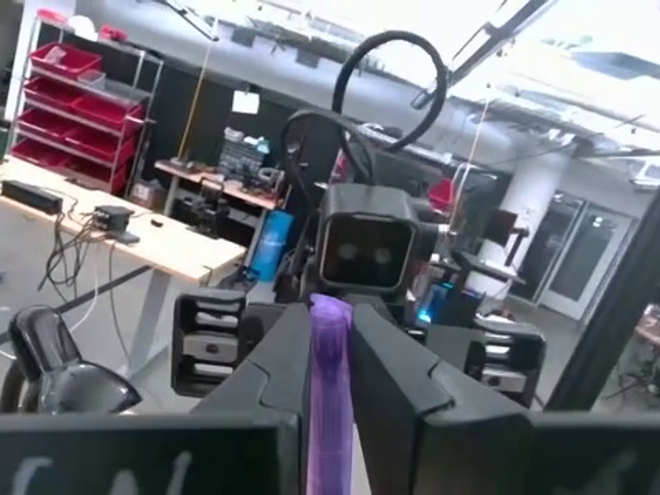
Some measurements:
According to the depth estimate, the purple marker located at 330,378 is 0.10 metres from the camera.
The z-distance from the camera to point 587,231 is 5.14 metres.
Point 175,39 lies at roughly 4.87 metres from the camera.
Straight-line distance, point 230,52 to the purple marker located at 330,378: 5.47 metres.
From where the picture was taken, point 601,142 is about 5.10 metres away.
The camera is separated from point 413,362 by 0.08 metres.
